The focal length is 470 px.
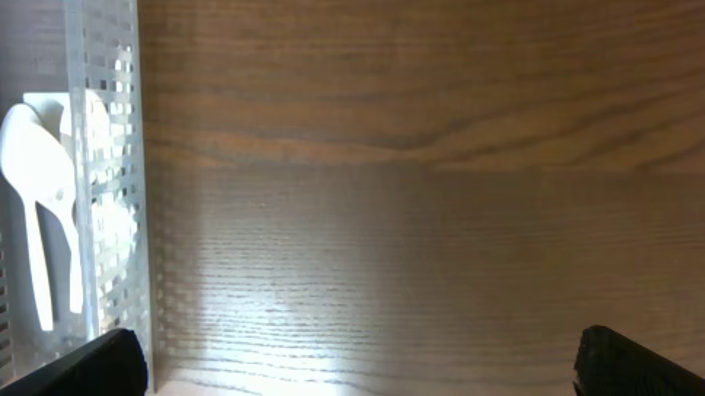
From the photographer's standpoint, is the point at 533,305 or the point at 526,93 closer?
the point at 526,93

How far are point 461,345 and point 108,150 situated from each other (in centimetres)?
27.9

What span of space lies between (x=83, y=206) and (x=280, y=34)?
0.547 feet

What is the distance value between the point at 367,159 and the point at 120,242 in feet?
0.57

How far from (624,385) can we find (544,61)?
286mm

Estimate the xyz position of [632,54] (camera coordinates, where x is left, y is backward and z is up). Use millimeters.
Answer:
(-192, -320, 98)

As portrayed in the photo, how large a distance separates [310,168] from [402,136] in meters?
0.07

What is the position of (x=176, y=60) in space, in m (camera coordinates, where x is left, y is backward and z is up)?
(0.123, -0.329, 0.097)

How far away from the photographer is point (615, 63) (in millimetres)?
321

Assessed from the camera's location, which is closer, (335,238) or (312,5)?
(312,5)

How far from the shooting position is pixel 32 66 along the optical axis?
329 mm

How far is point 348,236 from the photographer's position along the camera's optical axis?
346 millimetres

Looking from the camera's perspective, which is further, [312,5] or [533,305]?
[533,305]

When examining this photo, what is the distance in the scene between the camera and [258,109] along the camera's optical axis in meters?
0.33

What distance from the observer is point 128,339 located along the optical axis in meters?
0.09

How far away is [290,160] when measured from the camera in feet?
1.11

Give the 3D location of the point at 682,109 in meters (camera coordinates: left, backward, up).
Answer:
(-0.229, -0.325, 0.061)

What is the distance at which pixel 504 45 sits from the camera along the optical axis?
321 mm

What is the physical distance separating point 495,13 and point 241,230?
0.23 m

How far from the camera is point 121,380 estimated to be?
8.8 centimetres

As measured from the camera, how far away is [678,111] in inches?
12.81
